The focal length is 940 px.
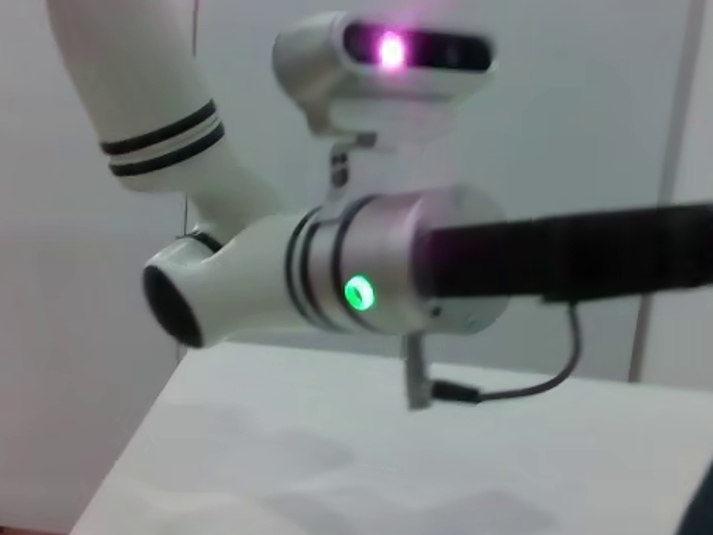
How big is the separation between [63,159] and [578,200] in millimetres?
665

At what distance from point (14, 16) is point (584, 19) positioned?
70.9cm

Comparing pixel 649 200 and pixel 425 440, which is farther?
pixel 649 200

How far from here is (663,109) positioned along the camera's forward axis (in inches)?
46.59

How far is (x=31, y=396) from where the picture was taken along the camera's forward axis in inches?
52.94

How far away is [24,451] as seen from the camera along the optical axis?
1379 mm

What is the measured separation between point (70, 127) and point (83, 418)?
0.41 metres

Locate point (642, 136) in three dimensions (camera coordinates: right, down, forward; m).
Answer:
(0.368, -0.169, 1.196)

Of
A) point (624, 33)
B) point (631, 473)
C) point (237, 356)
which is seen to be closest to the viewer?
point (631, 473)

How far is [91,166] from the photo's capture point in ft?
4.01

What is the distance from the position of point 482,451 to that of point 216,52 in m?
0.76

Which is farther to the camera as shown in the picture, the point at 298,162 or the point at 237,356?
the point at 298,162

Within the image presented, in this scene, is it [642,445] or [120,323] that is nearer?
[642,445]

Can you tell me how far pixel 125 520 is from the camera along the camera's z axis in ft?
1.63

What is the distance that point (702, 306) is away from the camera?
3.561ft

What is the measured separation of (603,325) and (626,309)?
0.124ft

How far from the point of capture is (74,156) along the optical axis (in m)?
1.23

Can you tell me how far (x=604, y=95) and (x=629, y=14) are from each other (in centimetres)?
10.4

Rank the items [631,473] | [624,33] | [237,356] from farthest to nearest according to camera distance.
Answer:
1. [624,33]
2. [237,356]
3. [631,473]

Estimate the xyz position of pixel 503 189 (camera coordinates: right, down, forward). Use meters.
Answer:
(0.193, -0.103, 1.233)

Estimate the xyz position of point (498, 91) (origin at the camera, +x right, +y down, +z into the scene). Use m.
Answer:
(0.182, -0.227, 1.200)

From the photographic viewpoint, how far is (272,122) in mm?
1222

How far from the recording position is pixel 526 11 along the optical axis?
1176mm
